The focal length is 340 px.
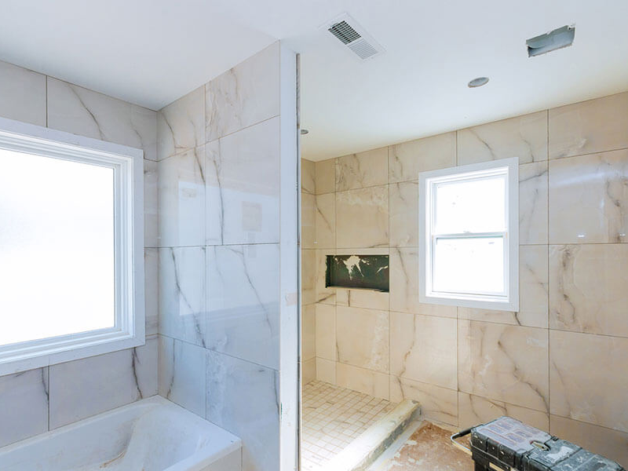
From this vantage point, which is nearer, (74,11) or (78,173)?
(74,11)

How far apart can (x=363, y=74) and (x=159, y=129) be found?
142cm

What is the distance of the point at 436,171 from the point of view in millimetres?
2868

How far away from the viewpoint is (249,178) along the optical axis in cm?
173

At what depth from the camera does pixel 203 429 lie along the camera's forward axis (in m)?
1.84

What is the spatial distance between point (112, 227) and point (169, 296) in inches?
22.8

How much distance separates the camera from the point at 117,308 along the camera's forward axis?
2.19 metres

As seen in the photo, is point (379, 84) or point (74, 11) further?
point (379, 84)

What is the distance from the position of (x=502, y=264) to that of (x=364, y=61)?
183 cm

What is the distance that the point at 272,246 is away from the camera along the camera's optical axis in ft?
5.28

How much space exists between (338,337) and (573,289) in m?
2.04

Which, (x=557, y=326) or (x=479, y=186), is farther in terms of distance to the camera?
(x=479, y=186)

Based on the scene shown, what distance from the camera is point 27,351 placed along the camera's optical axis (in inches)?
70.2

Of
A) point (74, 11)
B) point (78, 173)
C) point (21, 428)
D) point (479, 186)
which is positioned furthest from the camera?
point (479, 186)

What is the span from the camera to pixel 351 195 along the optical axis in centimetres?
346

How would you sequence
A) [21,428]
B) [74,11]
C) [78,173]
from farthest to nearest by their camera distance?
[78,173]
[21,428]
[74,11]

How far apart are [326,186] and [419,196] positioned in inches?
41.8

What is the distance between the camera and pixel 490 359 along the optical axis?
2.58m

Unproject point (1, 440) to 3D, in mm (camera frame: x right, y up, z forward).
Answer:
(-1540, -1012, 1658)

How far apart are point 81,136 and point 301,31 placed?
141 centimetres

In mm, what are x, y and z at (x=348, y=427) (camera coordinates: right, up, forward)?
(274, -1521, 2717)

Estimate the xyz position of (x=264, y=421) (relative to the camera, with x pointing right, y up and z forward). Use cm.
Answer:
(-24, -89, 163)

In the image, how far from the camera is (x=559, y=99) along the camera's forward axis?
224 centimetres
